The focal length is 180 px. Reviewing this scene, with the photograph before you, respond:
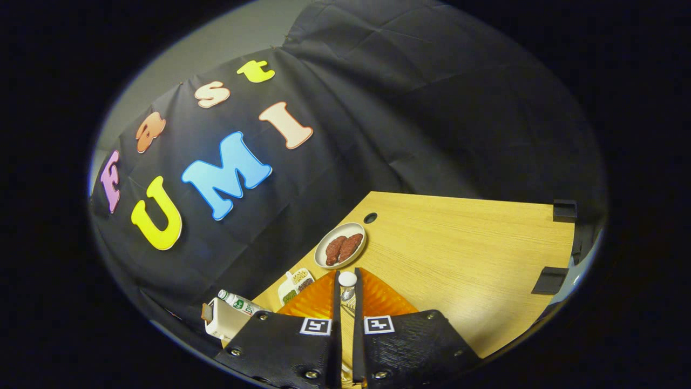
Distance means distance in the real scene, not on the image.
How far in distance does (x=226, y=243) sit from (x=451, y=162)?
1.090m

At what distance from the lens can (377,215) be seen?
60.1 cm

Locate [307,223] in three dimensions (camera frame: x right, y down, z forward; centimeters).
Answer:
(-19.5, 12.0, 80.3)

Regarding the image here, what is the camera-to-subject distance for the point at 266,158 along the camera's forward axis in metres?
0.719

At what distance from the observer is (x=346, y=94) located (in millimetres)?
779

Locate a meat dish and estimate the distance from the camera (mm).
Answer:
(337,242), 537 mm

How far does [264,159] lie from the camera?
71.5 cm

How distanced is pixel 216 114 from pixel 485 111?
1178mm

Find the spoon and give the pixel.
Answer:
[347, 295]

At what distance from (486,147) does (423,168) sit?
0.368 m

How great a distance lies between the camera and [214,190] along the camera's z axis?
58.5 cm

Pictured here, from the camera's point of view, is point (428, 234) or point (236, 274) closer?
point (428, 234)

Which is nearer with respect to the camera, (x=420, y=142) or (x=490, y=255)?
(x=490, y=255)

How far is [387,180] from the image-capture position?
3.247 ft

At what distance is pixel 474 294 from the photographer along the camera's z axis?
19.9 centimetres

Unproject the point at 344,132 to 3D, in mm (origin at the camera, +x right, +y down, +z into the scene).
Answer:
(-31, -433, 898)

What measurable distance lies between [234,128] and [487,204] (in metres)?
1.007

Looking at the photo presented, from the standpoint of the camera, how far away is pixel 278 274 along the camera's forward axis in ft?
2.308
